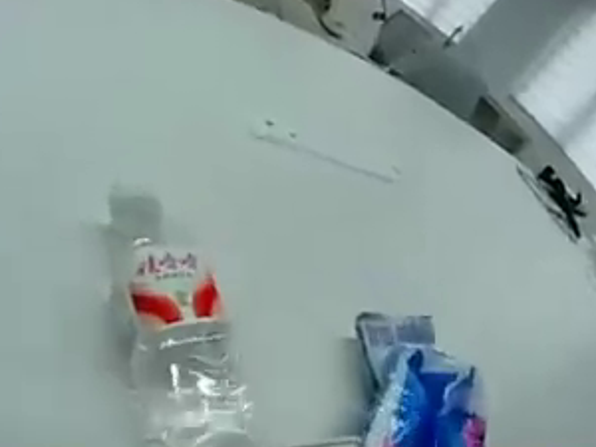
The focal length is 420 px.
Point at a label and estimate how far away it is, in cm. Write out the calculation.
Location: (171, 283)
Endpoints: (129, 291), (214, 277)
Apparent size = √((214 − 129)² + (291 − 277)²) = 86 px
Actual size ≈ 4.5 cm
Distance = focal length × actual size / apparent size = 420 × 4.5 / 86 = 22.0 cm
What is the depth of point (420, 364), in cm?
30.9
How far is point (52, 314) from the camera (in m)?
0.218
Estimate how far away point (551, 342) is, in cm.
59.7
